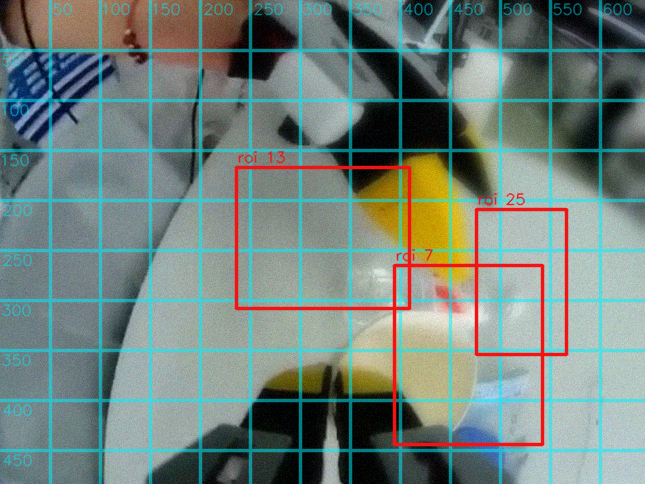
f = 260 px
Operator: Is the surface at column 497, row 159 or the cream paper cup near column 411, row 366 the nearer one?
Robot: The cream paper cup near column 411, row 366 is closer.
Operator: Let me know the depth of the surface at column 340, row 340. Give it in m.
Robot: Its depth is about 0.214 m.
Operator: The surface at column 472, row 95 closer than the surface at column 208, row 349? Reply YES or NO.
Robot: NO
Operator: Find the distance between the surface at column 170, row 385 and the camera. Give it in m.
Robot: That's 0.180 m.
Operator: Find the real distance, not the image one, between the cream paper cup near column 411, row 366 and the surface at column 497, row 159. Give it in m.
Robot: It comes to 0.426 m.
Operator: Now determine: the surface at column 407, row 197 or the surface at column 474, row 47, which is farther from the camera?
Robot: The surface at column 474, row 47, by depth.
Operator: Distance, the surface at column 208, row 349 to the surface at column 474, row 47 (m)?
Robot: About 1.883 m.
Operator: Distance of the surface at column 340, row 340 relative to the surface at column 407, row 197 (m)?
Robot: About 0.171 m, straight-line.
